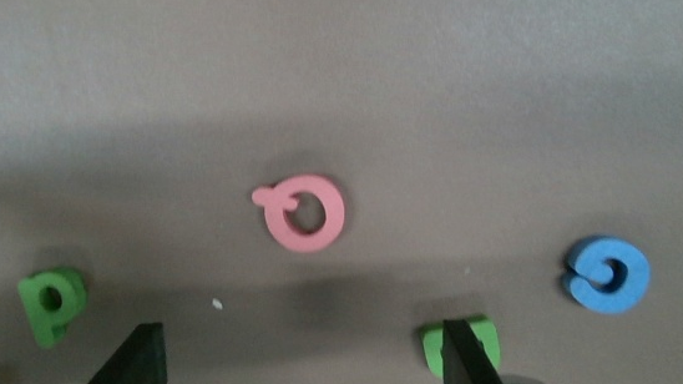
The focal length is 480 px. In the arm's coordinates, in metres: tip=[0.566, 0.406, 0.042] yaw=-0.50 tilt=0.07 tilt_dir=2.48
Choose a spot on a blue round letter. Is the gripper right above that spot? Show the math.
Blue round letter: at (607, 273)
Spot straight below the gripper: (316, 281)
Error right in the image ≈ 0.122 m
Error up in the image ≈ 0.005 m
Image right, in the arm's axes = (cos(yaw), sin(yaw)) = (cos(-0.50), sin(-0.50)) = (0.878, -0.479)
Image up, in the arm's axes = (-sin(yaw), cos(yaw)) = (0.479, 0.878)
Move = error right × image right + error up × image up = 0.122 × (0.878, -0.479) + 0.005 × (0.479, 0.878) = (0.110, -0.054) m
Target = tip + move = (0.566, 0.406) + (0.110, -0.054) = (0.676, 0.352) m
Distance to move = √(0.110² + (-0.054)²) = 0.123 m
Lined up (within 0.02 m)? 0.123 ≥ 0.02, so no
